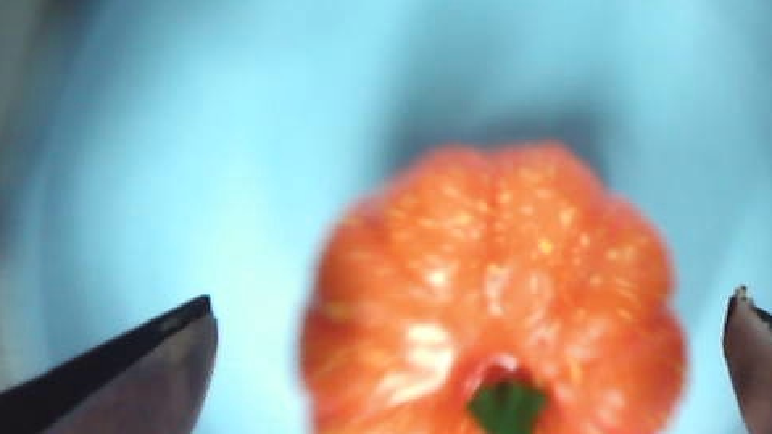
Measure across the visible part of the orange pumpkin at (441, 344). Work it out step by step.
Real size ≈ 7.1 cm
Edge pixels: (300, 344), (684, 344)
Size in the image = 684 − 300 = 384 px
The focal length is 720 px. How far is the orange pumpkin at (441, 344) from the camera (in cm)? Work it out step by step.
Depth = focal length × real size / size in the image = 720 × 7.1 / 384 = 13.3 cm
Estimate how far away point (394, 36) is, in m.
0.182
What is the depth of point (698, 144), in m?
0.180
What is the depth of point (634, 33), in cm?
17.8
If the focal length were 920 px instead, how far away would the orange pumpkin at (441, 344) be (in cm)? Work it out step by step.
Depth = focal length × real size / size in the image = 920 × 7.1 / 384 = 17.0 cm
